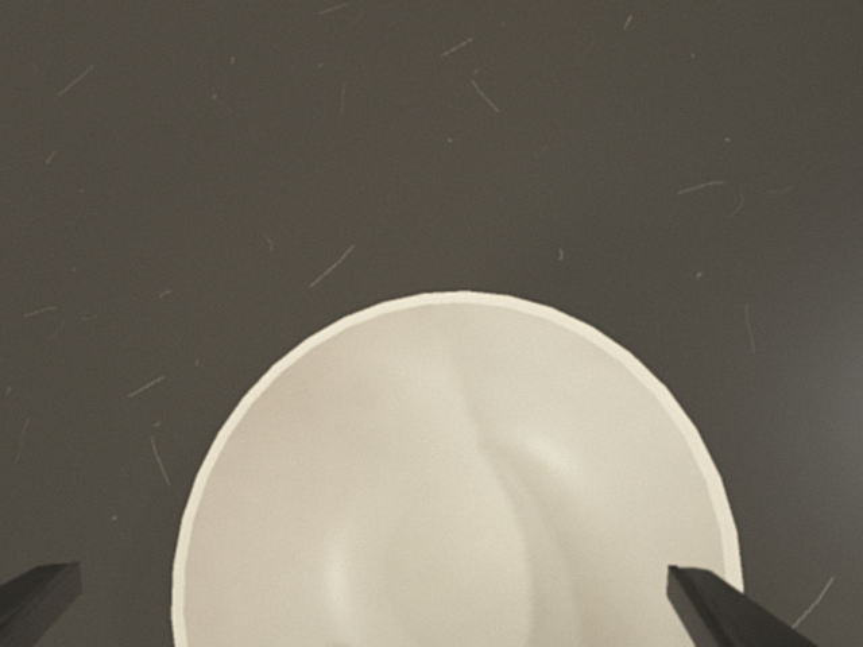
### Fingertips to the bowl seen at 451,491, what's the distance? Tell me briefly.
It measures 10.4 centimetres.

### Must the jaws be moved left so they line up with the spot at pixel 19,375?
Yes

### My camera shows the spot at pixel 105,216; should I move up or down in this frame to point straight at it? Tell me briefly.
Up, toward the spot at pixel 105,216.

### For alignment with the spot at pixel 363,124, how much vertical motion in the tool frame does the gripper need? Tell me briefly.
That's 8.6 centimetres up, gripper frame.

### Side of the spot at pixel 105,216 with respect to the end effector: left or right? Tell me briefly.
Left, no doubt.

